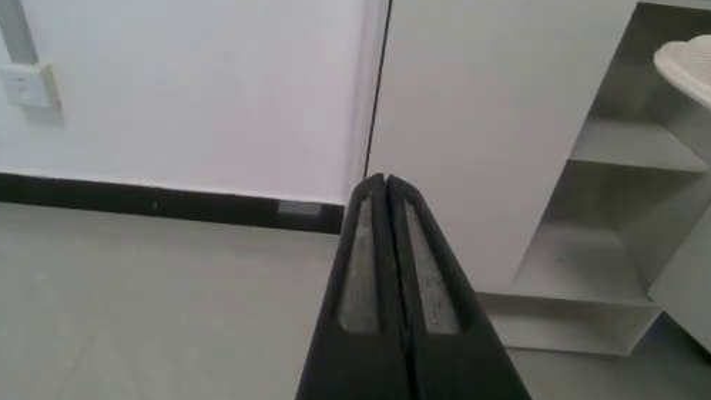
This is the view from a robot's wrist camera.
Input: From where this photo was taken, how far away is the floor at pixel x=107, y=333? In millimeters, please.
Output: ~759 millimeters
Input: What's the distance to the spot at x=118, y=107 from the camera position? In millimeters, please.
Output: ~855 millimeters
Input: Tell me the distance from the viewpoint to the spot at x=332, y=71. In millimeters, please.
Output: ~827 millimeters
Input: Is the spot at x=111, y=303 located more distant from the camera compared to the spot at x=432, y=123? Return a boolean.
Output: true
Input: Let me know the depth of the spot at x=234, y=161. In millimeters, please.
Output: ~922 millimeters
